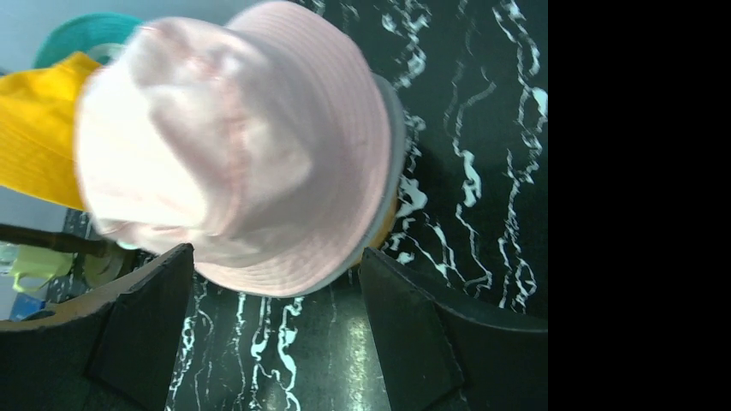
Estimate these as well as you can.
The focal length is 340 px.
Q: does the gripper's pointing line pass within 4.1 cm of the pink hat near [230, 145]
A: yep
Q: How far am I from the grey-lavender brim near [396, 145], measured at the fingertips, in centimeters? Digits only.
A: 15.9
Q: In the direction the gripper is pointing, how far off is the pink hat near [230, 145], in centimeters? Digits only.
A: 5.6
